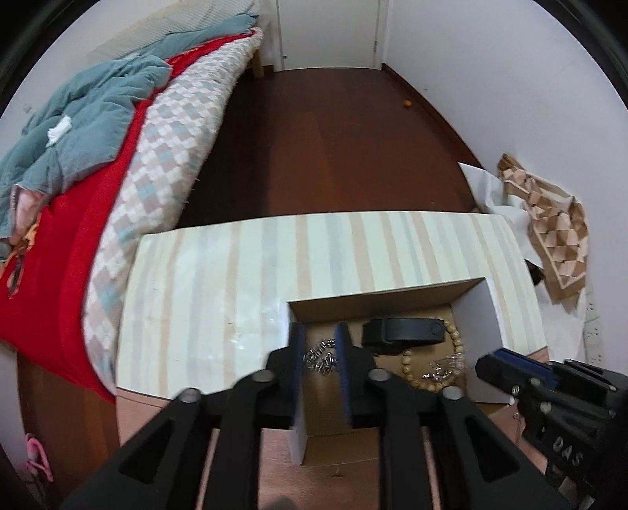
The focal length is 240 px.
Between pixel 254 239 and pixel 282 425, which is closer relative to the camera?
pixel 282 425

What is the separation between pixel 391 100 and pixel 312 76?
69.9 cm

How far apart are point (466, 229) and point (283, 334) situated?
0.906 feet

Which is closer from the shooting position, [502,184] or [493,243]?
[493,243]

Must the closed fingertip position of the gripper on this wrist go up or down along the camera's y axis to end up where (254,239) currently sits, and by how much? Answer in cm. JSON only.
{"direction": "up", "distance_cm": 6.6}

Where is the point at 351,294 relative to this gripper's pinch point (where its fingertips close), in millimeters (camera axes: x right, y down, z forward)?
(27, -14, 45)

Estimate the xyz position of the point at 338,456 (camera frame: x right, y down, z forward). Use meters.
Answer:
(0.016, 0.137, 0.132)

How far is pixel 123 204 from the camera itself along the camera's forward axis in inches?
11.05

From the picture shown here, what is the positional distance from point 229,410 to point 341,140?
1208 millimetres

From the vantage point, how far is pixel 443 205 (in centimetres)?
88.5

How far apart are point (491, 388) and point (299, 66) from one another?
2.347m

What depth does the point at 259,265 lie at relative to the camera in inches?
10.47

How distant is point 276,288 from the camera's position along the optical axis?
0.254m

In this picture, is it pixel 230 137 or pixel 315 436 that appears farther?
pixel 230 137

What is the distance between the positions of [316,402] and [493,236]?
0.323 m

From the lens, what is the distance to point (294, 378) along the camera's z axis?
0.084m

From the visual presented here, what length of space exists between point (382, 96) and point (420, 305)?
1.684 m

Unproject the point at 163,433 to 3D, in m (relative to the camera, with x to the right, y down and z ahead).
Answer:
(-0.046, 0.050, 0.048)

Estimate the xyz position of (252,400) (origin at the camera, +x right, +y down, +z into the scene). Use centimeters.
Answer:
(-2.0, 4.2, 6.6)

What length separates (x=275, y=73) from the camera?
5.092 ft

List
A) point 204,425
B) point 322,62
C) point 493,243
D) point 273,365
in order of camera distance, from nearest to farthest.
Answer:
point 204,425
point 273,365
point 493,243
point 322,62

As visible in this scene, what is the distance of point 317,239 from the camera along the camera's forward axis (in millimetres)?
279

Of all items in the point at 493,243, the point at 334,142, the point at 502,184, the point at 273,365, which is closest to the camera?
the point at 273,365

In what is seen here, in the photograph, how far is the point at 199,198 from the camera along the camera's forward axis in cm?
90.9

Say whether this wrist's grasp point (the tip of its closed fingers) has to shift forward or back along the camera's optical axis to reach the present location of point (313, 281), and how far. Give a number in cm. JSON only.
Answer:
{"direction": "forward", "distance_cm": 12.6}

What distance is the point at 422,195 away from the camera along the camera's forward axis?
2.971 ft

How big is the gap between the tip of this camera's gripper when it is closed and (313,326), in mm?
106
